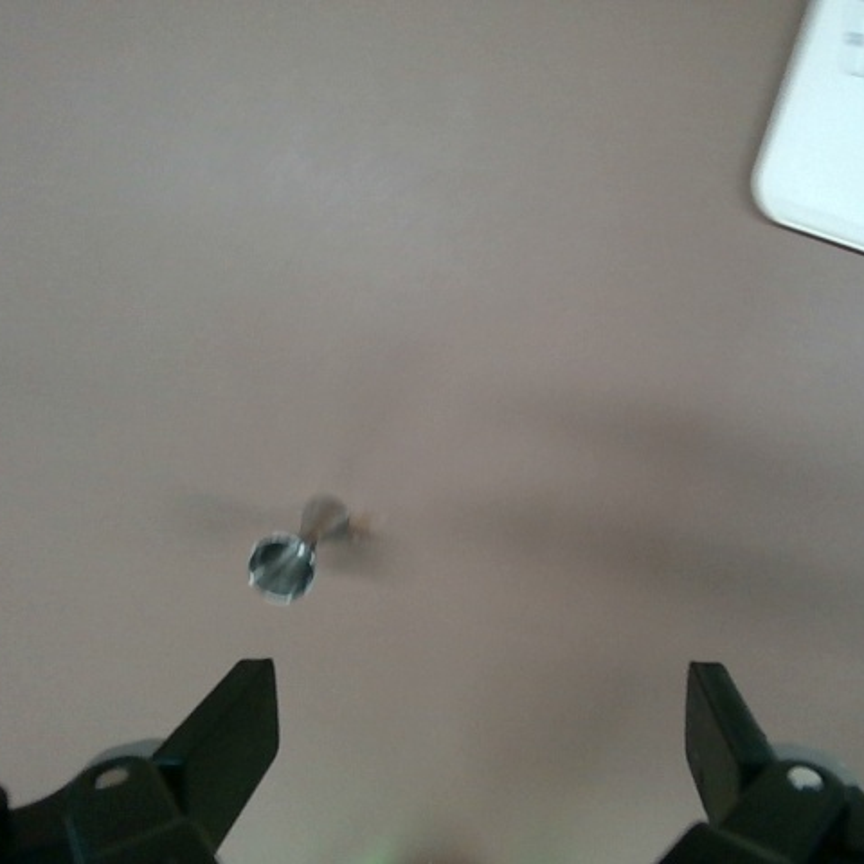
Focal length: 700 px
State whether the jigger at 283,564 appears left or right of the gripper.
Left
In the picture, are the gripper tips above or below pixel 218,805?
Above
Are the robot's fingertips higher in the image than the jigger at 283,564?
No
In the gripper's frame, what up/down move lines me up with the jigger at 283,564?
5.5 cm down
